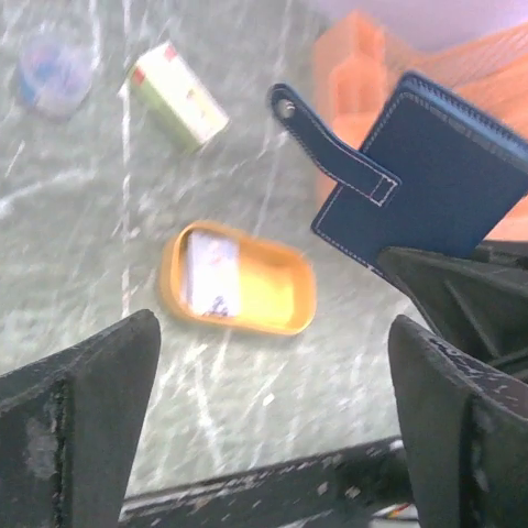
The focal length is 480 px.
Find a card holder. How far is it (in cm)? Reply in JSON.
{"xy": [440, 171], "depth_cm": 21.5}
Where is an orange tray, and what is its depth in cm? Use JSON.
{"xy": [275, 270], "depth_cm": 60.6}
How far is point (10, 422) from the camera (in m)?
0.07
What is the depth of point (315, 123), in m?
0.23
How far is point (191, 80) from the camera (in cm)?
54.5
